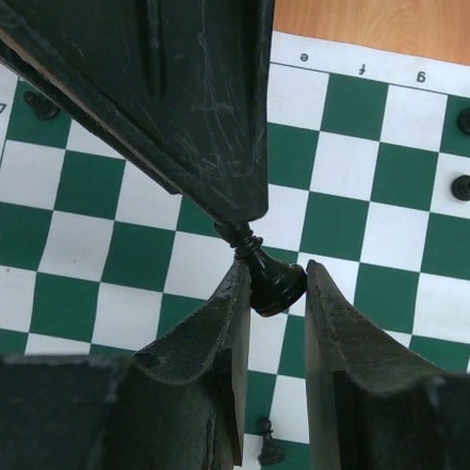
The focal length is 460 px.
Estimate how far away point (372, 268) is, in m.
0.28
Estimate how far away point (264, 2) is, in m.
0.09
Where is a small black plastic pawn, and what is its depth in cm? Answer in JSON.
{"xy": [42, 112], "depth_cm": 27.1}
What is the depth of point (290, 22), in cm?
28.4
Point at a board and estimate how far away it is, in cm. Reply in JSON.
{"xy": [85, 257], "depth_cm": 27.1}
